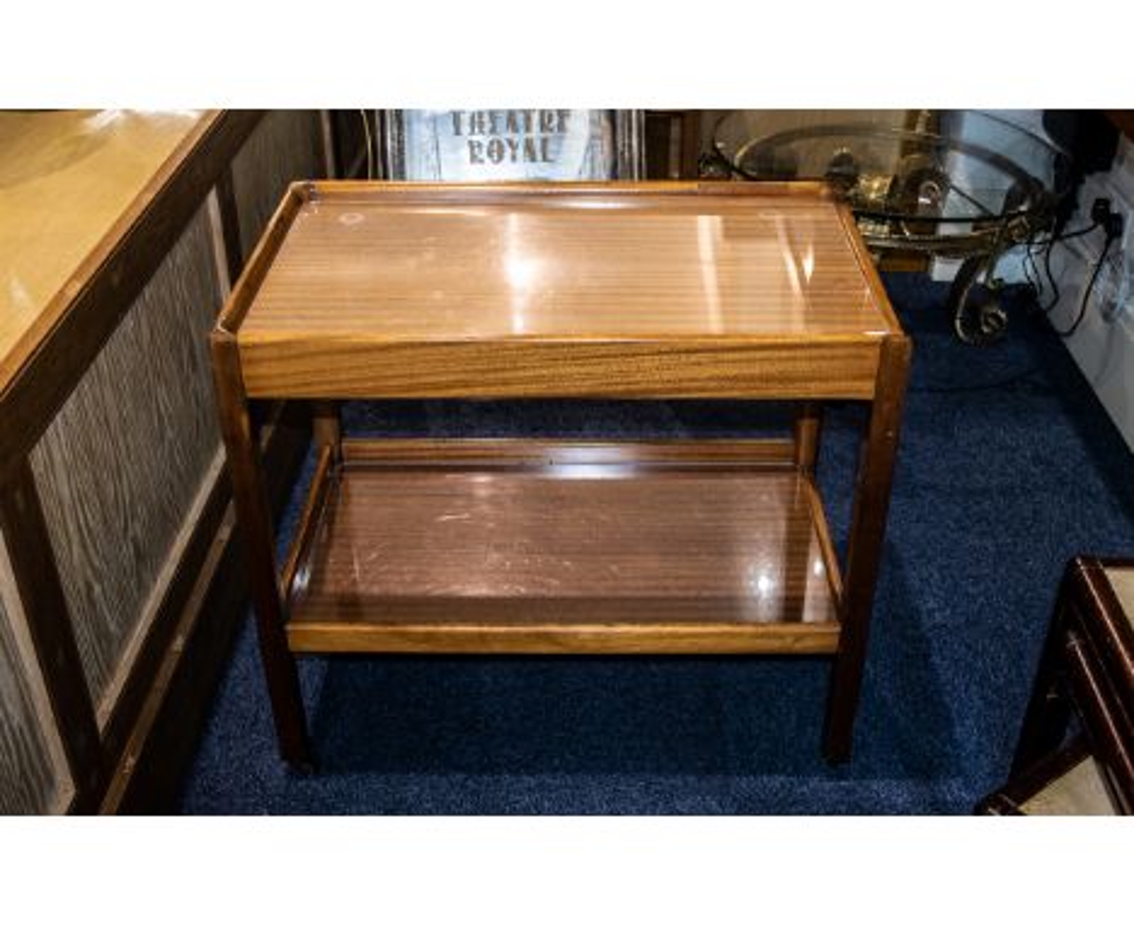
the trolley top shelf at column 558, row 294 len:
2.4 feet
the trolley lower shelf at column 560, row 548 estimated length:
2.3 feet
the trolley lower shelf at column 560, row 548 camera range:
8.2 feet
